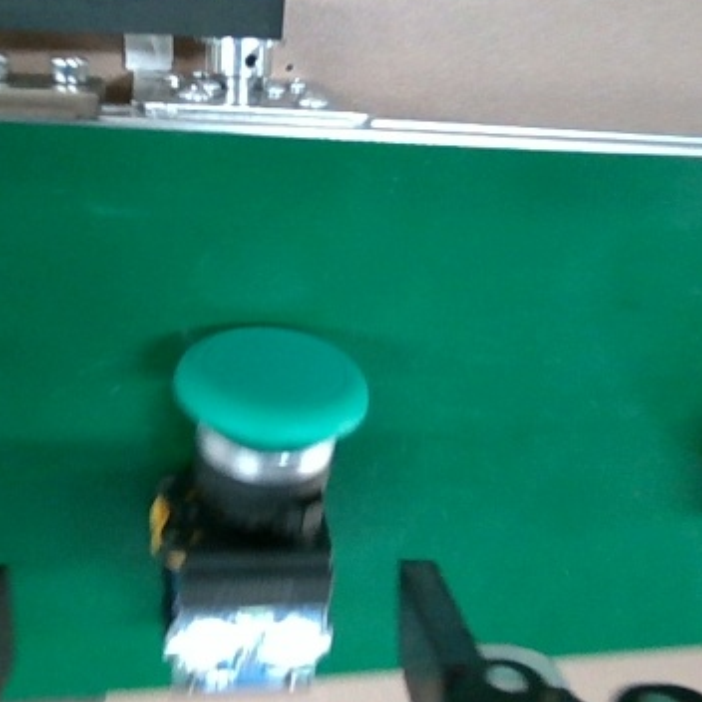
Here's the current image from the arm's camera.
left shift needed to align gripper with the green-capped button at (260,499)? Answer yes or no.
no

